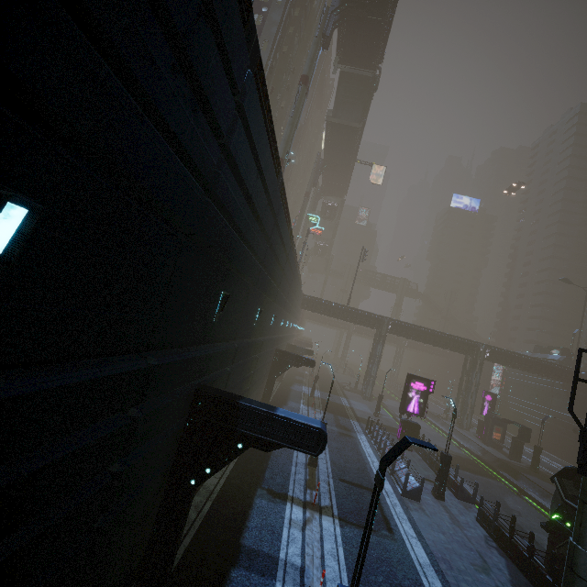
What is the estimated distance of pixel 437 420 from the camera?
44.1 meters

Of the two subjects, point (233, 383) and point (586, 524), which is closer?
point (586, 524)

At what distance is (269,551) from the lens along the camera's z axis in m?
9.51

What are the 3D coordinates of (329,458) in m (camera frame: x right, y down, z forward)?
(2.25, 10.21, 18.20)

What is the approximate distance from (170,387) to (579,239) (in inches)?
3910

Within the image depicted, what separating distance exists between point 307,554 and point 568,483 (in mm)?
12208

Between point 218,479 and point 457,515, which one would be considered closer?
point 218,479

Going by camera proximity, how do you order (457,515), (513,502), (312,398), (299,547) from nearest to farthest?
(299,547)
(457,515)
(513,502)
(312,398)

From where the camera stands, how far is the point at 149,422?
223 inches

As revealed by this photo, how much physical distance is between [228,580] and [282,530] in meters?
2.99

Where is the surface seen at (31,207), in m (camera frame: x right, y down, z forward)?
(-2.27, -0.74, 2.54)

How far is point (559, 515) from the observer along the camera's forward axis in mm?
12828

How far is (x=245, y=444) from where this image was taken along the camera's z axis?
7.62 m

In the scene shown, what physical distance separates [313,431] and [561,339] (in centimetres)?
8685

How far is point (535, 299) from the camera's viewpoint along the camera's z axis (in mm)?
72125

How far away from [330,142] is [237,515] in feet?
168

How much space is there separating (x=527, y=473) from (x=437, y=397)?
49764mm

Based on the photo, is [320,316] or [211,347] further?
[320,316]

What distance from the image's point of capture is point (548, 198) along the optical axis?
253 ft

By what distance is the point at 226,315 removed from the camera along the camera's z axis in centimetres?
937

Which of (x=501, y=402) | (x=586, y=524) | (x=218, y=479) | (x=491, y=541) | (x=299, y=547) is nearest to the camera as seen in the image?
(x=586, y=524)

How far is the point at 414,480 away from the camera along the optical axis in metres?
16.0

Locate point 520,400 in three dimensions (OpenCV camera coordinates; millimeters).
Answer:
(38043, 17907, 49188)
